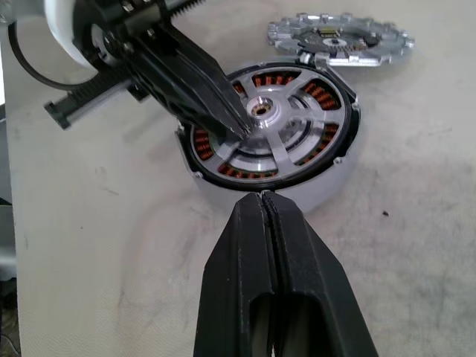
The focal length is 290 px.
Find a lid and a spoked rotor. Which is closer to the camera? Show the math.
Lid: at (342, 38), depth ~ 21.0 cm
Spoked rotor: at (287, 127), depth ~ 15.3 cm
Compare the depths: 15.3 < 21.0
Closer: spoked rotor
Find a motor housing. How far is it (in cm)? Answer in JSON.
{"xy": [331, 185], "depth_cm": 14.7}
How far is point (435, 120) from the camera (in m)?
0.17
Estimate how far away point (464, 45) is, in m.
0.19
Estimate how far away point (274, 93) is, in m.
0.17
